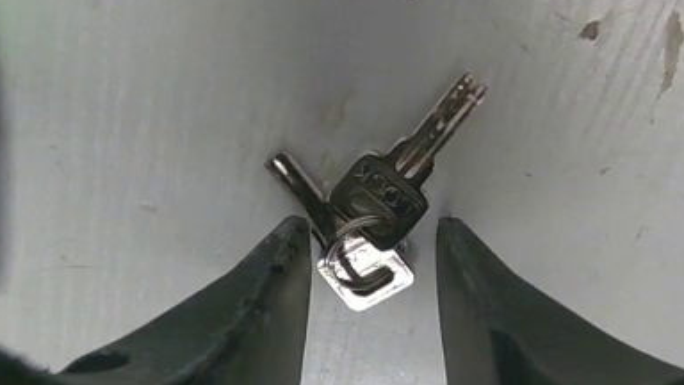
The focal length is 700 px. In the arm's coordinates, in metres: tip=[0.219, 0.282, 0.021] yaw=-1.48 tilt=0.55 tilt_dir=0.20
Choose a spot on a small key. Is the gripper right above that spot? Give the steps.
Small key: pixel (380, 188)
Where the gripper would land: (373, 235)
Error right in the picture ≈ 0.001 m
Error up in the picture ≈ 0.011 m
Picture right, in the arm's axes = (cos(yaw), sin(yaw)) = (cos(-1.48), sin(-1.48)) = (0.091, -0.996)
Picture up, in the arm's axes = (-sin(yaw), cos(yaw)) = (0.996, 0.091)
Move = error right × picture right + error up × picture up = 0.001 × (0.091, -0.996) + 0.011 × (0.996, 0.091) = (0.011, 0.000) m
Goal = tip + move = (0.219, 0.282) + (0.011, 0.000) = (0.230, 0.282) m
Length of the move = √(0.011² + 0.000²) = 0.011 m
Lined up (within 0.02 m)? 0.011 < 0.02, so yes
